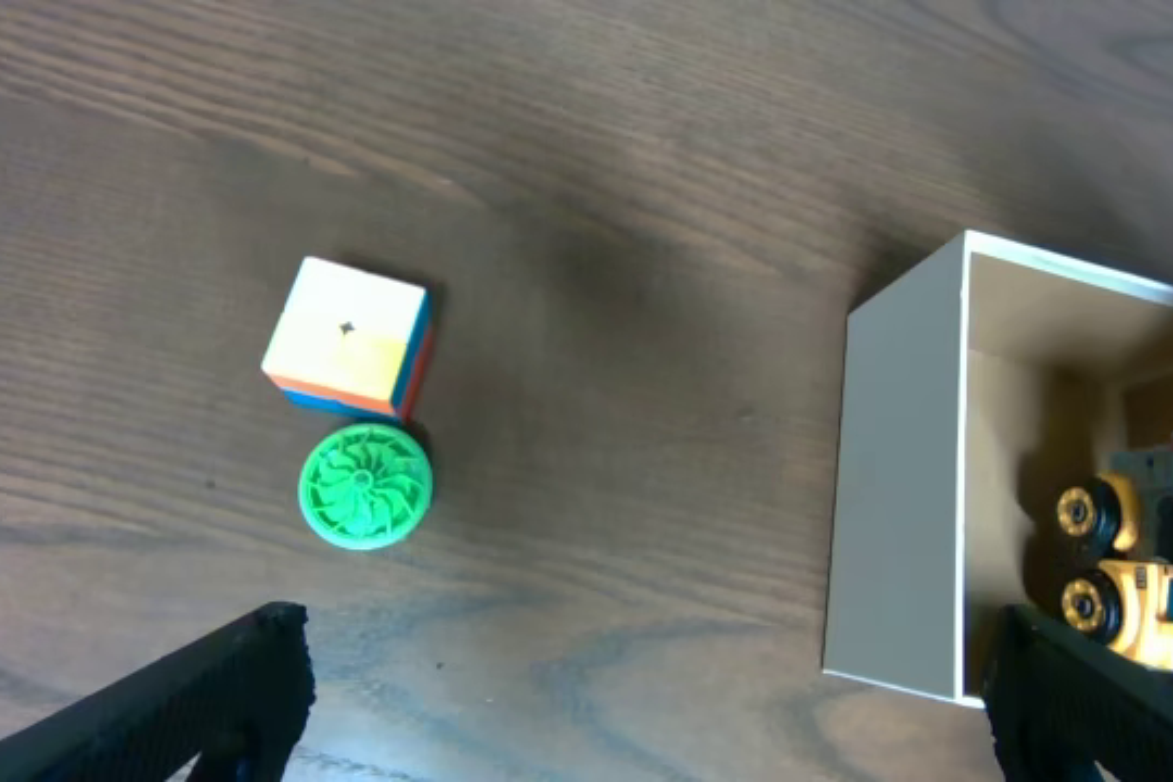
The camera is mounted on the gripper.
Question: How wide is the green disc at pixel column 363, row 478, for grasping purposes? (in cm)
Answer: 5.2 cm

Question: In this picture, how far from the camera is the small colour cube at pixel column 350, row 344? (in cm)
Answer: 27.4 cm

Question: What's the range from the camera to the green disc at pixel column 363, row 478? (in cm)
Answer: 28.6 cm

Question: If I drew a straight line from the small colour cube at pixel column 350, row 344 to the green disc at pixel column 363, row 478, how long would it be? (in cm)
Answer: 5.5 cm

